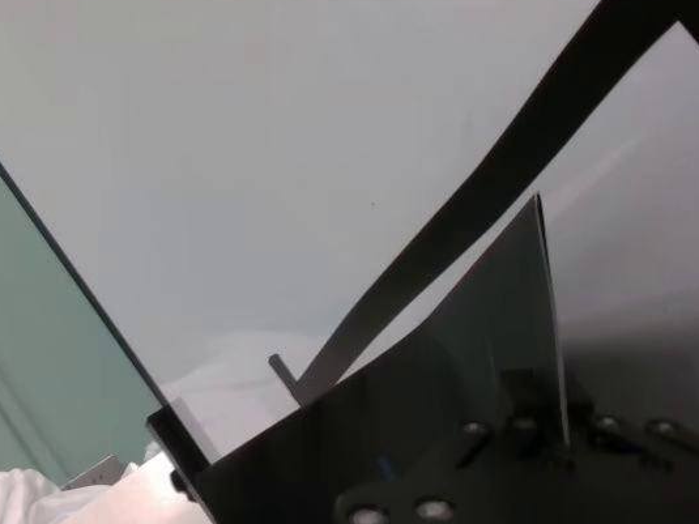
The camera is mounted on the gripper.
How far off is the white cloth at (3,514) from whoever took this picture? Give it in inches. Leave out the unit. 49.5
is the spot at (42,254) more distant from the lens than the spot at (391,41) Yep.
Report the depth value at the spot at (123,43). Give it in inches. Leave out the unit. 15.8
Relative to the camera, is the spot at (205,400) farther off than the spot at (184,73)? Yep.
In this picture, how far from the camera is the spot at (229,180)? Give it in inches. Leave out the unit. 15.5
